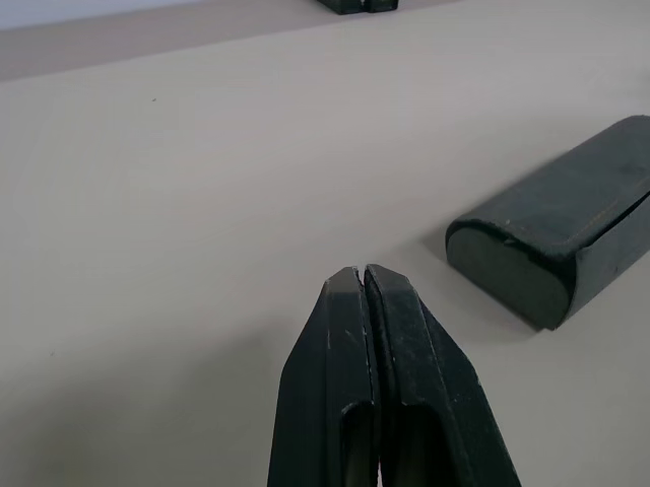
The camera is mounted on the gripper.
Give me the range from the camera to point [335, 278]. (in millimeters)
About 88 mm
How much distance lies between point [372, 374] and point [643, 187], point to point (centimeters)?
About 19.4 cm
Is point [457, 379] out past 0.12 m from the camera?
Nope
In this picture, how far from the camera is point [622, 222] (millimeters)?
About 167 mm
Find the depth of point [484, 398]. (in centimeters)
About 6.1 cm
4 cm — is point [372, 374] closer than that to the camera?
Nope
